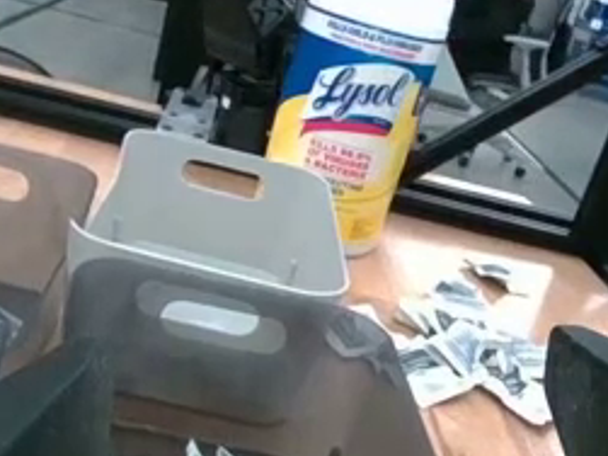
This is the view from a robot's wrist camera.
Are the camera and the point at x=531, y=231 separated by more than 200 centimeters?
=> no
Check whether the distance from the camera to the point at x=127, y=437 exceeds 70 centimeters.
=> no
Tell me how far into the scene the point at x=209, y=149 sits, measured from the camera. Use cm. Use a full sentence.
=> The distance from the camera to the point at x=209, y=149 is 52.1 centimeters.
